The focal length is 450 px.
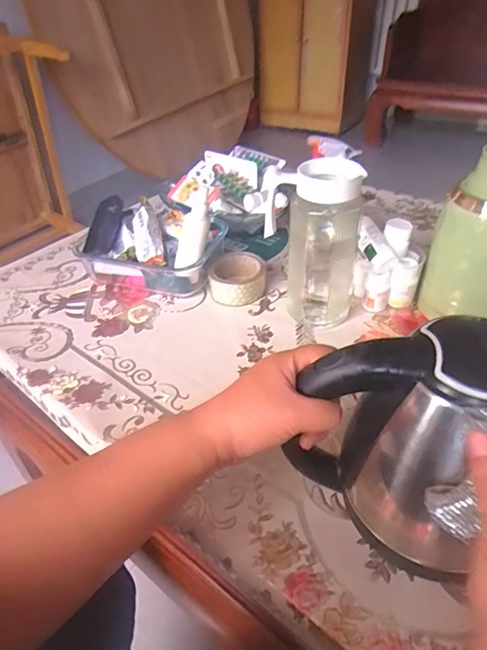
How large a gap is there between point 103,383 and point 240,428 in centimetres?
28.6

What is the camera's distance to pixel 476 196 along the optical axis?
531mm

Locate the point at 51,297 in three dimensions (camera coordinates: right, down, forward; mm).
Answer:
(-298, -43, 700)

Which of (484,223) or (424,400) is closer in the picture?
(424,400)

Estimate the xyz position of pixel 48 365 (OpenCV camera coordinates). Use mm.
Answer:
(-251, 51, 579)

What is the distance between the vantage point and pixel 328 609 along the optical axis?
35.2 cm

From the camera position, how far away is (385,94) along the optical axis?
2433 mm

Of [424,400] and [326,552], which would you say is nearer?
[424,400]

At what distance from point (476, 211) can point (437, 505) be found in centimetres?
37.9

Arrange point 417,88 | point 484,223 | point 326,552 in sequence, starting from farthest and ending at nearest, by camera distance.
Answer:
point 417,88, point 484,223, point 326,552

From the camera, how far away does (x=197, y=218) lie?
0.629 meters

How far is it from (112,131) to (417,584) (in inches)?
79.52

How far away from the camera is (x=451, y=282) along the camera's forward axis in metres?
0.589

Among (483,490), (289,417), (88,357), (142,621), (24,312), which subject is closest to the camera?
(483,490)

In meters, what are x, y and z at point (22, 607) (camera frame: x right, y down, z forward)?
(-0.137, 0.175, 0.280)

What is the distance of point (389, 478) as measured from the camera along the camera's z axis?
14.79 inches

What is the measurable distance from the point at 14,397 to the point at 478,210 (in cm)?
76.2

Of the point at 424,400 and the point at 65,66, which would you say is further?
the point at 65,66

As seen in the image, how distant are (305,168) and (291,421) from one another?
33.6 centimetres

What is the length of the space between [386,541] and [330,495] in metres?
0.062

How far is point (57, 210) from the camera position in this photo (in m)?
2.028

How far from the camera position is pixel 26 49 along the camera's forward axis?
143.7 centimetres

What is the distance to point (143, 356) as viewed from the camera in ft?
1.913
